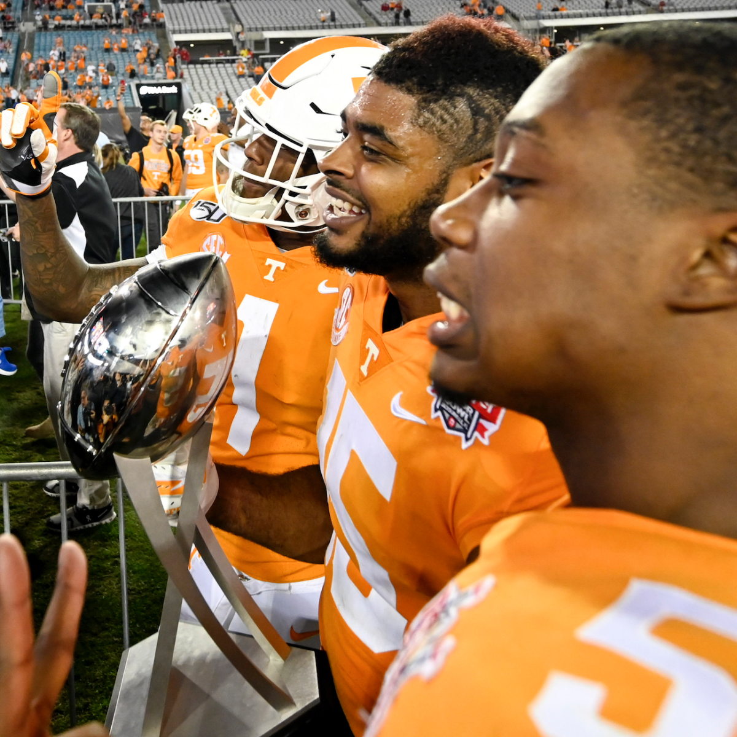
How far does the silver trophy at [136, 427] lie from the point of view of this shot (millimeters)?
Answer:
1049
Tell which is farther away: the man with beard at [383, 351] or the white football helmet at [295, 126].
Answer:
white football helmet
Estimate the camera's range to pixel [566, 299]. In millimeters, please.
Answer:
764
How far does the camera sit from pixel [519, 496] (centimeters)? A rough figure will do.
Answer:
99
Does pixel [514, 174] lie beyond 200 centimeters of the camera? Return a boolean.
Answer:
False
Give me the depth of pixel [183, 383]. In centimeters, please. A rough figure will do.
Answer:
108
